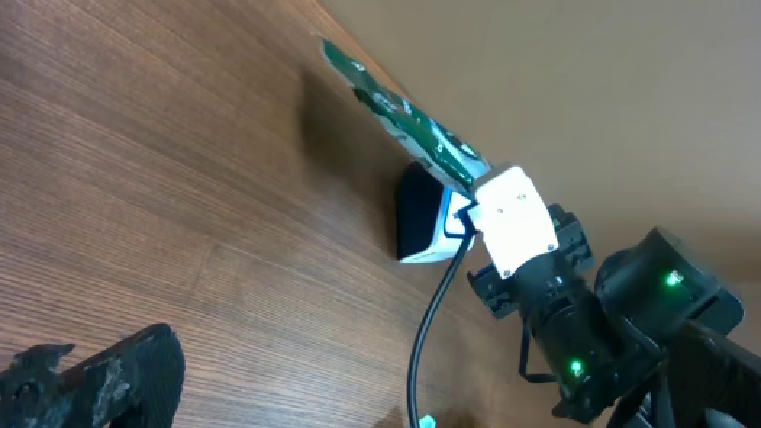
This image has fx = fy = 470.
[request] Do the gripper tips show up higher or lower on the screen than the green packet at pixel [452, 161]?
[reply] Lower
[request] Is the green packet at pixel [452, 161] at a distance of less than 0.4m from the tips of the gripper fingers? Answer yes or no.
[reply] Yes
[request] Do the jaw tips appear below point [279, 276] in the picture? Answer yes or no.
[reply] Yes
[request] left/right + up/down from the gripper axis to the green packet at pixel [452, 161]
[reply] Right: 0.021m; down: 0.084m
